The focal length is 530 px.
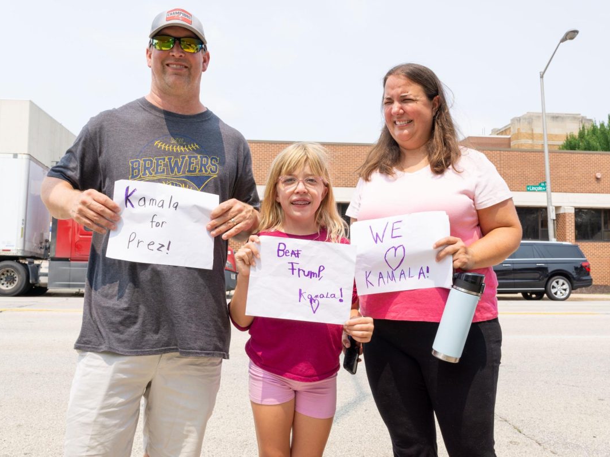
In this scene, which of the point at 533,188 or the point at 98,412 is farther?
the point at 533,188

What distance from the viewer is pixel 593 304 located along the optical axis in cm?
1565

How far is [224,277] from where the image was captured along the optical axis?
2546 mm

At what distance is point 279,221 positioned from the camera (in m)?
2.77

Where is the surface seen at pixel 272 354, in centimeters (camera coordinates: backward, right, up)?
(-254, -15, -60)

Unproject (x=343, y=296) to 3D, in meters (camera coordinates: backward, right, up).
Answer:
(-2.52, 0.18, -0.32)

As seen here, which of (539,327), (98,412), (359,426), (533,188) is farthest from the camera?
(533,188)

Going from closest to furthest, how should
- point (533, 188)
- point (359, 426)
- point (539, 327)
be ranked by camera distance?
point (359, 426), point (539, 327), point (533, 188)

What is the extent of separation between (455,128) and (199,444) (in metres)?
1.84

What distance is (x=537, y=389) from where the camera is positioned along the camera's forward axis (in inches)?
226

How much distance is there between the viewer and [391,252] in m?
2.39

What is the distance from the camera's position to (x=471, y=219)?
2.34 metres

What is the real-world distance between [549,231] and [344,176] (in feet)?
27.4

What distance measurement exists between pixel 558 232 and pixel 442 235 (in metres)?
24.0

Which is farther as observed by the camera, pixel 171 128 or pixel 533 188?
pixel 533 188

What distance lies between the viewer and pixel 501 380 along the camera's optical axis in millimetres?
6041

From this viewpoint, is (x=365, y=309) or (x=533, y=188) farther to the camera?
(x=533, y=188)

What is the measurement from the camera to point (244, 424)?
454 cm

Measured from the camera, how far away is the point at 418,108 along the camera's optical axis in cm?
242

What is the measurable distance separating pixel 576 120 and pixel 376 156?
62.6 metres

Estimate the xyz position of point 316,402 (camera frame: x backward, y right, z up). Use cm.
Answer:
(-252, 5, -82)

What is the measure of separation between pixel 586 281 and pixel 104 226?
1737cm

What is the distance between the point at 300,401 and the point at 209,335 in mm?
563
